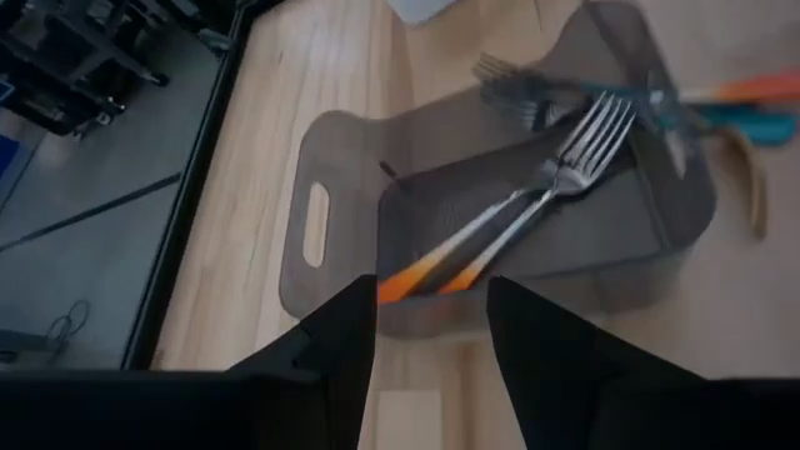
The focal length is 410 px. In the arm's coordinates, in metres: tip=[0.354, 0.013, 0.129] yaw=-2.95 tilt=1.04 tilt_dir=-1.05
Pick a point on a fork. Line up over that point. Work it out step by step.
Fork: at (590, 148)
Where the gripper would land: (549, 396)
Gap right in the image: about 0.056 m
Gap up in the image: about 0.131 m
Image right, in the arm's axes = (cos(yaw), sin(yaw)) = (cos(-2.95), sin(-2.95)) = (-0.982, -0.190)
Image up, in the arm's axes = (-sin(yaw), cos(yaw)) = (0.190, -0.982)
Move = gap right * image right + gap up * image up = 0.056 * (-0.982, -0.190) + 0.131 * (0.190, -0.982) = (-0.030, -0.139) m
Target = tip + move = (0.354, 0.013) + (-0.030, -0.139) = (0.324, -0.126) m
Distance to move = sqrt((-0.030)^2 + (-0.139)^2) = 0.142 m
Lined up to begin with (within 0.02 m)? 0.142 >= 0.02, so no
